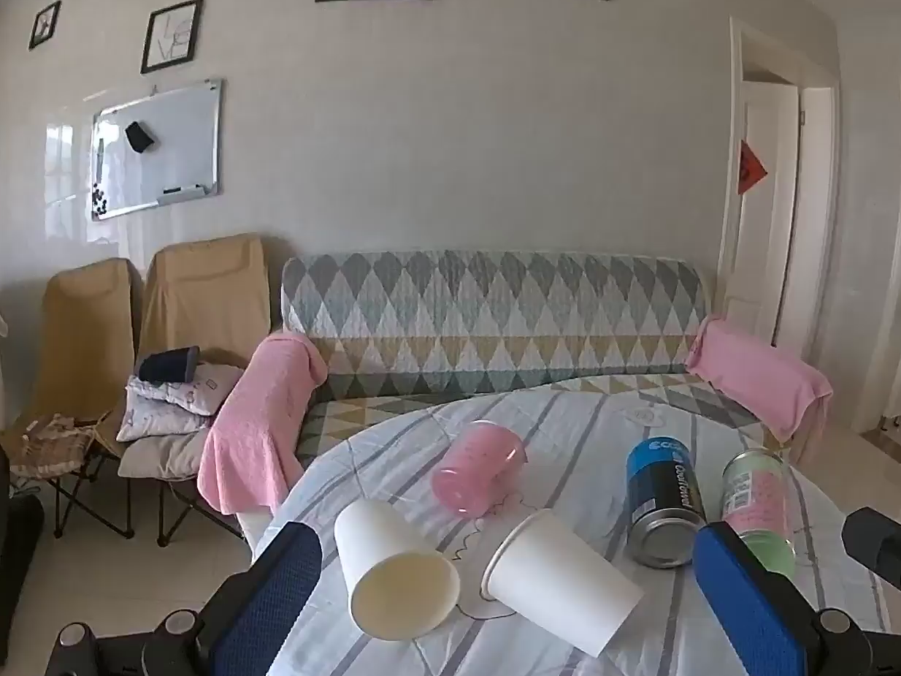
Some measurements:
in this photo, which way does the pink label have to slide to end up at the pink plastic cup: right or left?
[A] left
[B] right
A
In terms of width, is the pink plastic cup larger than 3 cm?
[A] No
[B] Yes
B
